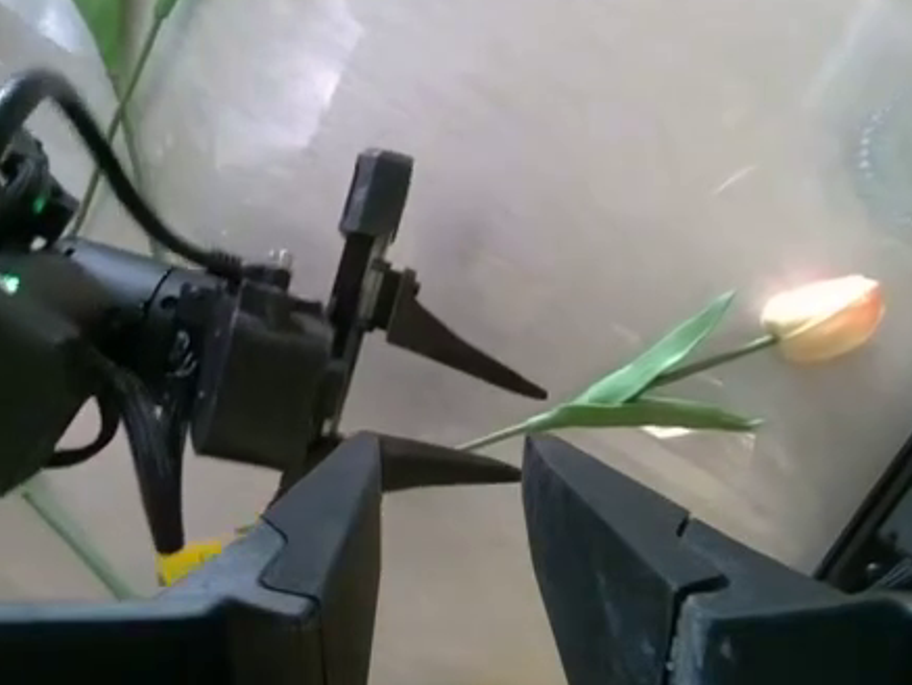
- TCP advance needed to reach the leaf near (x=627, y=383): 19.1 cm
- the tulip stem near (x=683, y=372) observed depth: 32.3 cm
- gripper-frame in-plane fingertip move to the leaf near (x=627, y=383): right 9.3 cm / down 7.1 cm
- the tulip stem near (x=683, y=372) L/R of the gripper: right
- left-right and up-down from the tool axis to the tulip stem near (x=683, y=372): right 12.4 cm / down 7.0 cm
